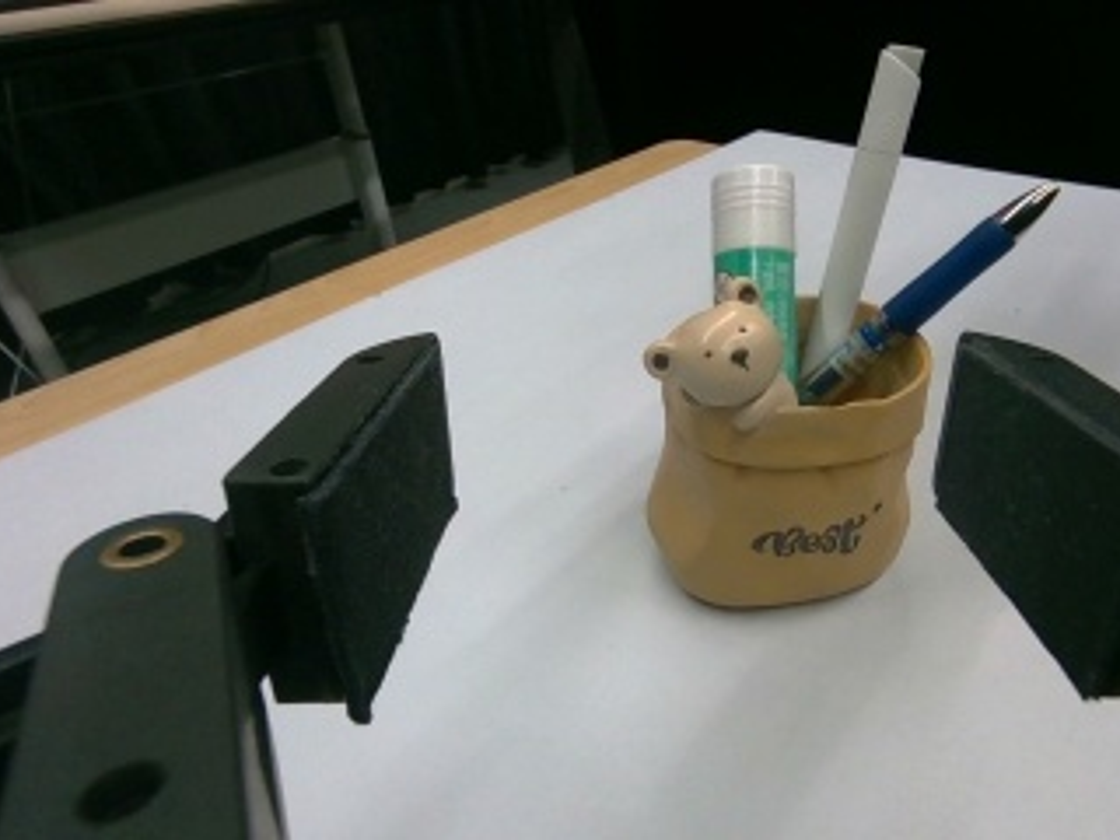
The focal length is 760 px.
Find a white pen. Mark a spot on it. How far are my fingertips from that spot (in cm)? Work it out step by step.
Where the fingertips would meet: pixel (676, 388), depth ~ 10.8 cm
White pen: pixel (869, 190), depth ~ 22.1 cm
Ahead = object depth - fingertip depth = 22.1 - 10.8 = 11.3 cm
Right of the fingertips ~ 6.1 cm
Down from the fingertips ~ -6.3 cm
Straight-line distance = sqrt(ahead**2 + right**2 + down**2) = sqrt(11.3**2 + 6.1**2 + (-6.3)**2) = 14.3 cm
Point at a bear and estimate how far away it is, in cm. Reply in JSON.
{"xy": [726, 358], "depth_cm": 18.8}
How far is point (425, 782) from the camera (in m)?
0.204
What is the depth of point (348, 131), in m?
1.708
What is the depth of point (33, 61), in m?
0.863
